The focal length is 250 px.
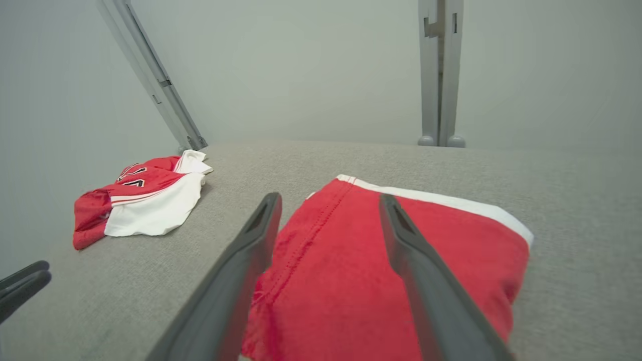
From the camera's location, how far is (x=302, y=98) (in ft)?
2.466

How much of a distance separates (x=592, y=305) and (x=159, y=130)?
3.848 feet

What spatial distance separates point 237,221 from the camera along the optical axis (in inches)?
11.95

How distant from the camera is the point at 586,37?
0.391 meters

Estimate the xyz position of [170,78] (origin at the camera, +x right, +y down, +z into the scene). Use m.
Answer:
(-0.611, -0.412, 0.990)

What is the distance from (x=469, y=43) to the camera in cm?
48.2

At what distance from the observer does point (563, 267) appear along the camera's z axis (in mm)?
169

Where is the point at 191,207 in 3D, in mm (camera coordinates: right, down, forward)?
(-185, 40, 352)

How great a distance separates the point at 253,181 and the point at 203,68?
0.711 metres

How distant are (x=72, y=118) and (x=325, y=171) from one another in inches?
34.75

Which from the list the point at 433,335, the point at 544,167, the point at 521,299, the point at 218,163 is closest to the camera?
the point at 433,335

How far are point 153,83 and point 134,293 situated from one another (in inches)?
36.90

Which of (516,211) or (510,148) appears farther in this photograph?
(510,148)

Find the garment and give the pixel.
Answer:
(350,260)

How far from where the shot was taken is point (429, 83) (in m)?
0.564

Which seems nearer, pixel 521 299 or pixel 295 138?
pixel 521 299

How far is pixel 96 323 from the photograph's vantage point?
243 mm

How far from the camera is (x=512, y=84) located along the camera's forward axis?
19.07 inches
